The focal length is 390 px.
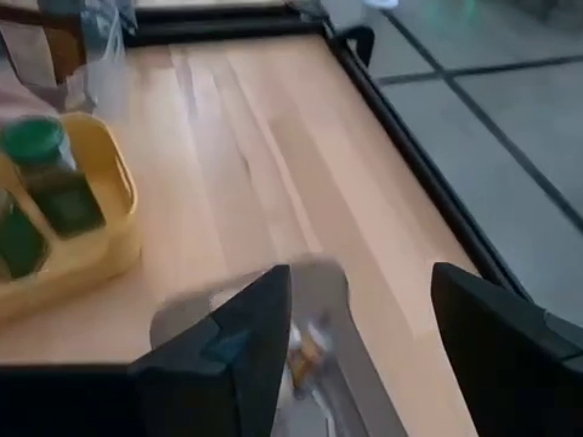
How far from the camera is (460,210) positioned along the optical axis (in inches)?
17.18

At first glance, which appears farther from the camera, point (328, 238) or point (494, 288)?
point (328, 238)

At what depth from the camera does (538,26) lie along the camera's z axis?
288.5cm

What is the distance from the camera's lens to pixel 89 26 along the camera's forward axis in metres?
0.441

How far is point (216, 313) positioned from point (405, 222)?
1.268 feet

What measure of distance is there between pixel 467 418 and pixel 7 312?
14.80 inches

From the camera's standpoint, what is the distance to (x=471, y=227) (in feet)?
1.392

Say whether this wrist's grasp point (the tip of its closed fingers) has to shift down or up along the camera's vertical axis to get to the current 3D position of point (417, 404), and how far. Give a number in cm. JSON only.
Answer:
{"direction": "down", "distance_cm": 13.6}

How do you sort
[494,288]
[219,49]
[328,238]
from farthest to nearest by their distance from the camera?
[219,49]
[328,238]
[494,288]

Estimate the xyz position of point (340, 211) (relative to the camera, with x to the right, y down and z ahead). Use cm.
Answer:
(5.5, -0.7, 43.6)

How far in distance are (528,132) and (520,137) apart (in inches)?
3.22

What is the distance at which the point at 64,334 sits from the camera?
331 mm

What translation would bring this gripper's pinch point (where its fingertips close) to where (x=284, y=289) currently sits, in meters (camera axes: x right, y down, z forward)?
(-0.020, -0.002, -0.014)

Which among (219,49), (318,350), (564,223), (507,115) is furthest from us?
(507,115)

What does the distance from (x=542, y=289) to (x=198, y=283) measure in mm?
1515

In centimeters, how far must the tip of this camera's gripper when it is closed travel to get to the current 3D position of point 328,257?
29.2

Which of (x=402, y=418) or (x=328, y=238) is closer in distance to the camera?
(x=402, y=418)

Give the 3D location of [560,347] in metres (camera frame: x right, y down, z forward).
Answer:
(0.042, 0.020, 0.058)

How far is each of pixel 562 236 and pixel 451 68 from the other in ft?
4.149

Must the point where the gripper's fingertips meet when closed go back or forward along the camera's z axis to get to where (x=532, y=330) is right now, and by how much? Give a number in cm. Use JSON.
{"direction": "back", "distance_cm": 4.4}

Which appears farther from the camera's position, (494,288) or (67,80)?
(67,80)

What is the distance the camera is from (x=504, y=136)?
2003 millimetres

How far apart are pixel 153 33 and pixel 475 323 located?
63.2cm

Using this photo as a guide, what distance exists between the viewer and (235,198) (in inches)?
17.07

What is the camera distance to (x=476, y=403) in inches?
3.10

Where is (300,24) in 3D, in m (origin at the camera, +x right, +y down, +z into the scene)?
(0.016, -0.322, 0.652)

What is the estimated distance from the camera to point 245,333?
69mm
